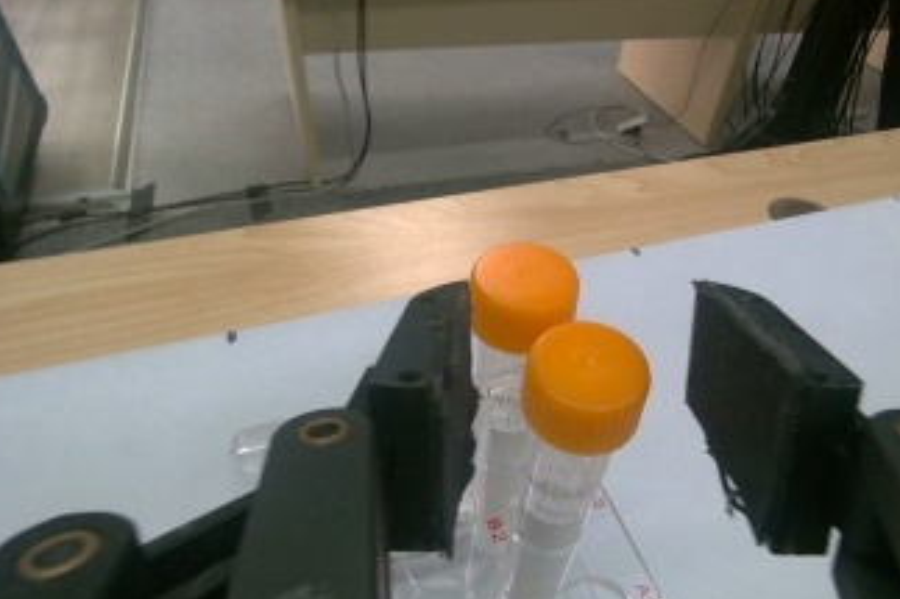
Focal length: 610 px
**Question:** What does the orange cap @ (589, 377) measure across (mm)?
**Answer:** approximately 19 mm

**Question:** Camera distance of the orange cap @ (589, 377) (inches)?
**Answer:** approximately 3.8 in

